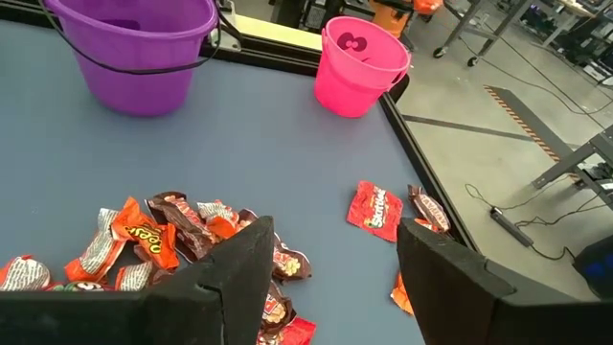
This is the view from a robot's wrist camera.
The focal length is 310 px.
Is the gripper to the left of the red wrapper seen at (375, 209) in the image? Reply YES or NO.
YES
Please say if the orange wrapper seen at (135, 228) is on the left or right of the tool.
left
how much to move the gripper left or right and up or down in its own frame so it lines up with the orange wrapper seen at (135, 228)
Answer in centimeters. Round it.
left 16 and down 8
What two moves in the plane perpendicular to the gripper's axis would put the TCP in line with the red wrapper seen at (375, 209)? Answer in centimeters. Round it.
right 8 and down 14
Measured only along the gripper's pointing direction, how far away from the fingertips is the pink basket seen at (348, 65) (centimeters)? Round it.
40
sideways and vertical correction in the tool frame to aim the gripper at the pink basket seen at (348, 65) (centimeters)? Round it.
right 5 and up 5
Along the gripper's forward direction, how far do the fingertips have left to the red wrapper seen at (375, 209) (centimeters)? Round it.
28
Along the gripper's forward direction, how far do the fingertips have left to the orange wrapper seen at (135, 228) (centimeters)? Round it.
14
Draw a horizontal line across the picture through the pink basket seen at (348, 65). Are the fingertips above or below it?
below
